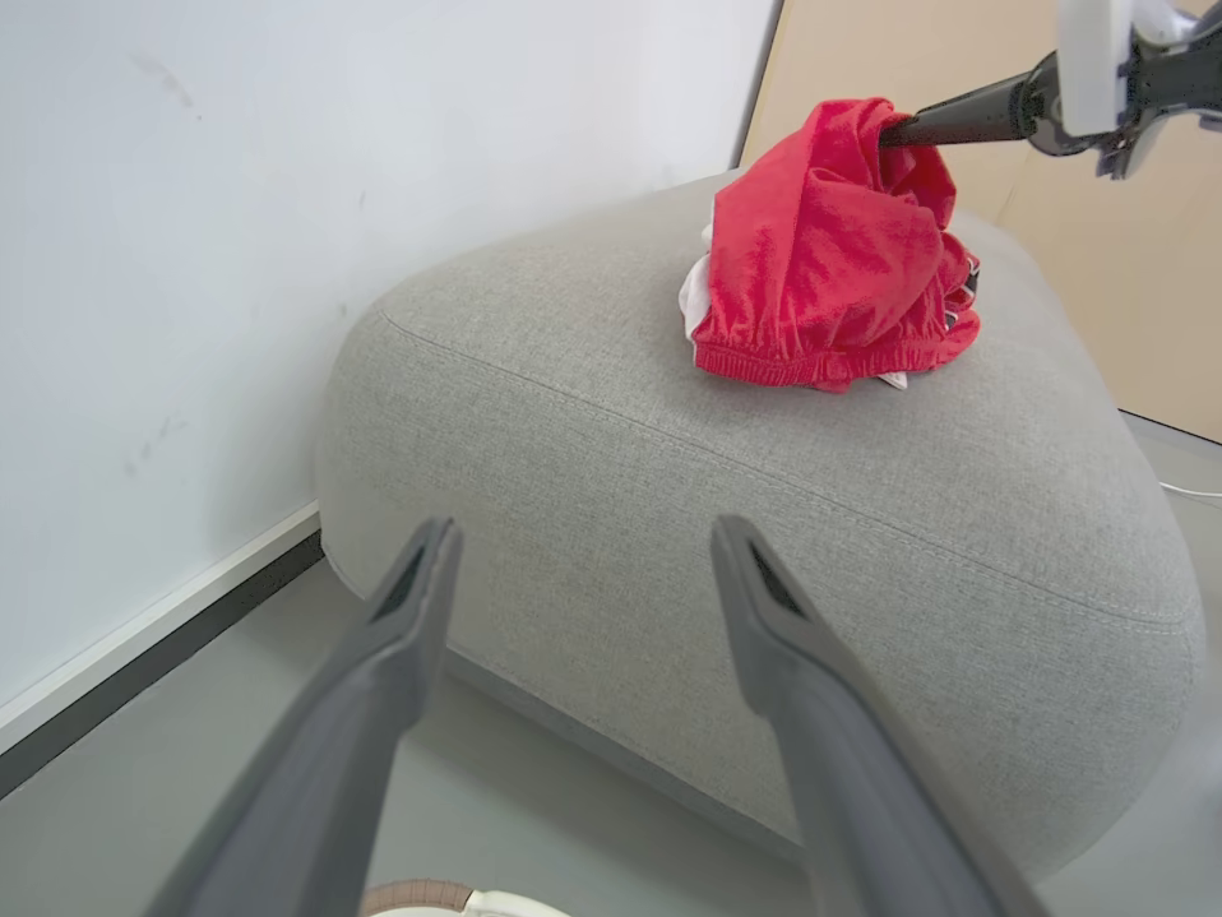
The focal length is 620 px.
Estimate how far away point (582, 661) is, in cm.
40.4
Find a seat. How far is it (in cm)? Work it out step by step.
Pixel: (647, 510)
Opposite edges: (415, 277), (1185, 711)
Span in pixels = √((1185 - 415)² + (711 - 277)²) = 884 px
Physical span ≈ 51.2 cm
Depth = focal length · physical span / span in pixels = 620 · 51.2 / 884 = 35.9 cm
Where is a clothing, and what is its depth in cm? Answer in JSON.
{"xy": [831, 254], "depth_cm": 32.4}
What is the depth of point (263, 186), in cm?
44.2
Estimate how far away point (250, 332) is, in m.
0.484
